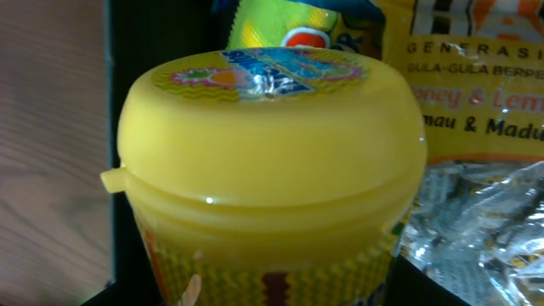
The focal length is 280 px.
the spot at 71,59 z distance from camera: 0.182 m
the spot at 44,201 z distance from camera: 0.231 m
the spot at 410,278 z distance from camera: 0.062 m
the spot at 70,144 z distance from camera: 0.205 m
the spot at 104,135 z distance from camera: 0.195 m
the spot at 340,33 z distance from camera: 0.116 m
